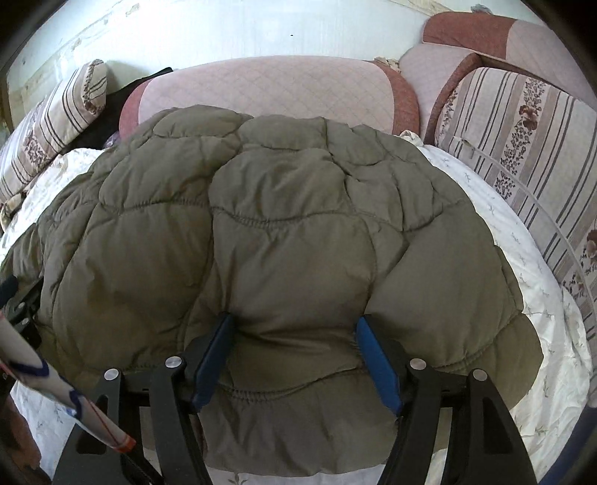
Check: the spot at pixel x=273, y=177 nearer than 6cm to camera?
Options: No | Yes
No
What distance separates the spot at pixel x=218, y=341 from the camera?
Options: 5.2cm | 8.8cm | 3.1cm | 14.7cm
8.8cm
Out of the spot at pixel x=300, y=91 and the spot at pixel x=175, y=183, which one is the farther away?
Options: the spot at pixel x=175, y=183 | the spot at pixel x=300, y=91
the spot at pixel x=300, y=91
